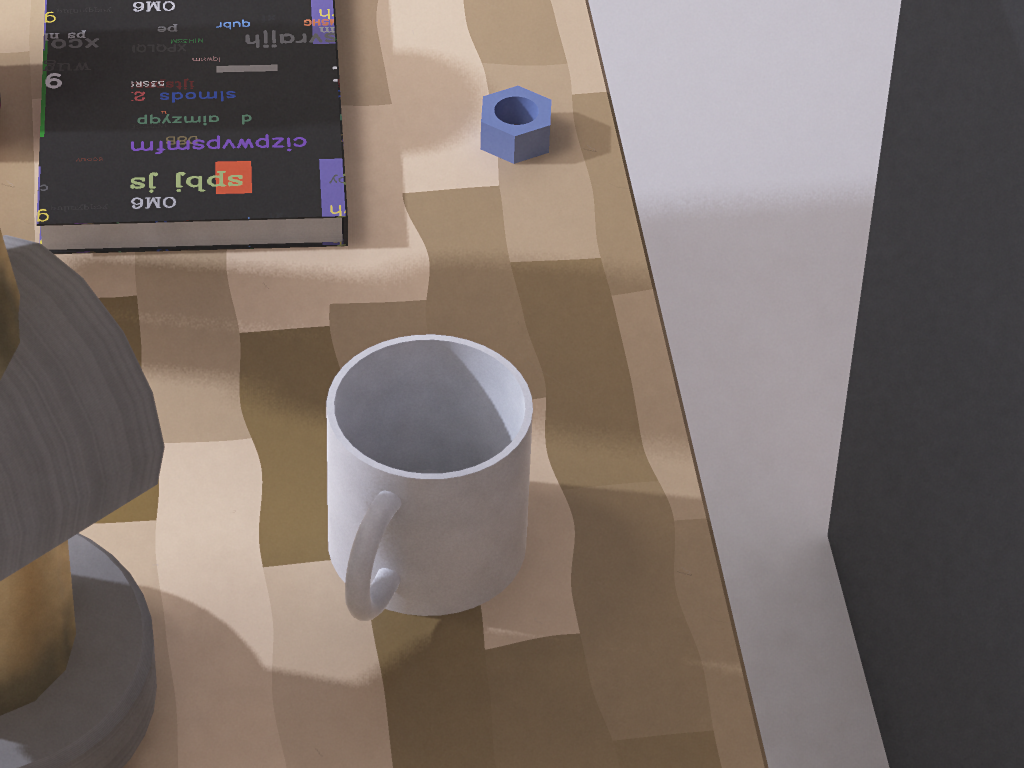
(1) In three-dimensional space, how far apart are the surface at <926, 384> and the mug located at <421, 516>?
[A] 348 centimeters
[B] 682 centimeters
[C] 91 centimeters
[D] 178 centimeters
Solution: [C] 91 centimeters
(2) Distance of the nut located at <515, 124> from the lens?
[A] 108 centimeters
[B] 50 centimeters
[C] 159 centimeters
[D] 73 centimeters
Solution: [C] 159 centimeters
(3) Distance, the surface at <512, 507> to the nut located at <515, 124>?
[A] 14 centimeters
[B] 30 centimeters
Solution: [B] 30 centimeters
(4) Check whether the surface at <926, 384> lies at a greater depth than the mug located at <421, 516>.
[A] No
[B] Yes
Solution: [B] Yes
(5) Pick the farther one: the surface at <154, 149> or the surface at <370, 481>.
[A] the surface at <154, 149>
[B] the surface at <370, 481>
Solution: [A] the surface at <154, 149>
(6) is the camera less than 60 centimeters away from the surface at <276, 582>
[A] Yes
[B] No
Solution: [B] No
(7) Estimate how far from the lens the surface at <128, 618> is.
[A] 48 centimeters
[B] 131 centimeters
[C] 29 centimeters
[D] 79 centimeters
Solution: [B] 131 centimeters
